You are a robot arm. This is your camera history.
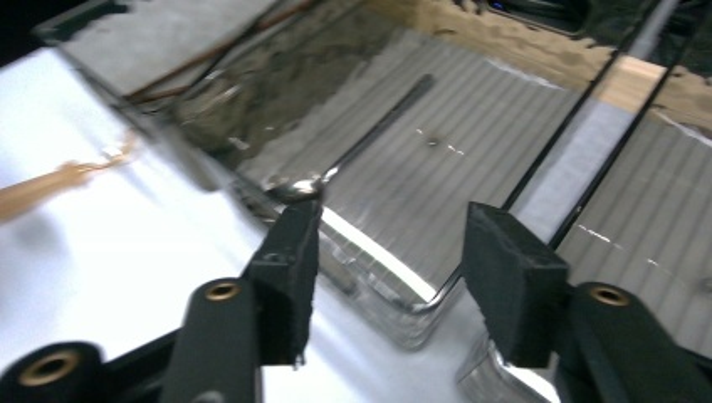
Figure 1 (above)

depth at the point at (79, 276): 0.234 metres
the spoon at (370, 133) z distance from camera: 0.278 metres
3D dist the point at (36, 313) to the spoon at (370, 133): 0.246 metres
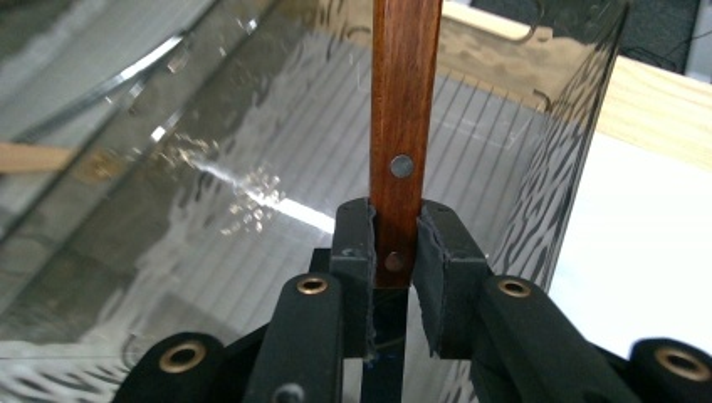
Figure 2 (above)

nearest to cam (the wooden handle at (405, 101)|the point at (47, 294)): the wooden handle at (405, 101)
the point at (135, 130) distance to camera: 0.150 metres
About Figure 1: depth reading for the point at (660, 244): 0.208 metres
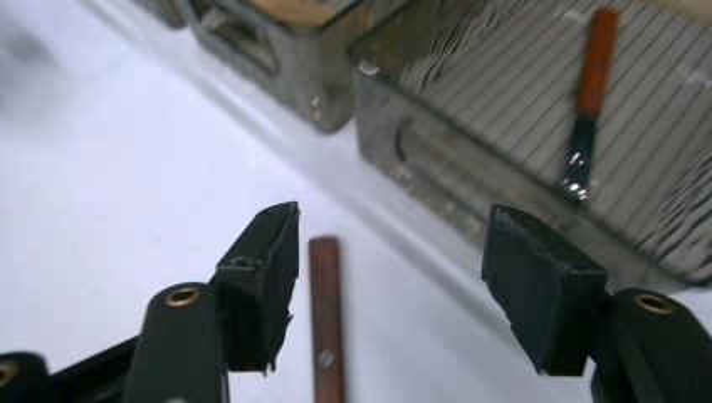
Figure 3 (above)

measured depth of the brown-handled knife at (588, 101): 0.221 metres
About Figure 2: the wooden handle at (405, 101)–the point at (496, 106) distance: 0.181 metres
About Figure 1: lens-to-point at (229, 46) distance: 0.354 metres
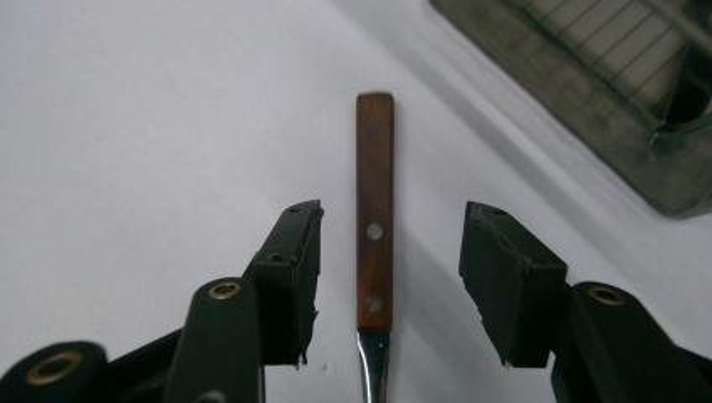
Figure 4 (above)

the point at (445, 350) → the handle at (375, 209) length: 0.060 metres
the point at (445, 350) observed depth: 0.139 metres
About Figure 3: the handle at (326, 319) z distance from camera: 0.178 metres
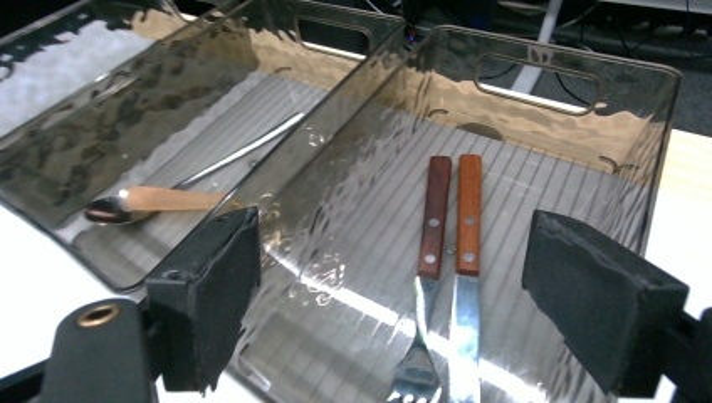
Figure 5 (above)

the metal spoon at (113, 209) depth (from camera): 0.265 metres
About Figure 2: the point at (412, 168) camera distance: 0.087 metres
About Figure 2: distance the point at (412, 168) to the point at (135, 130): 0.124 metres
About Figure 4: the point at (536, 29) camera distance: 0.133 metres
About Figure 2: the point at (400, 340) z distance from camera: 0.095 metres
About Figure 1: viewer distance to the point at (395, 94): 0.298 metres
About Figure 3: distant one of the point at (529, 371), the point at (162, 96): the point at (162, 96)
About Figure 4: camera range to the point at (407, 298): 0.144 metres
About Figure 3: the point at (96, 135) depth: 0.253 metres
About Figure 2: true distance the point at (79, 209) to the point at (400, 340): 0.127 metres
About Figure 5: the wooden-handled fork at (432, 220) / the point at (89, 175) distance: 0.268 metres
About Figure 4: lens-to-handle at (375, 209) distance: 0.145 metres
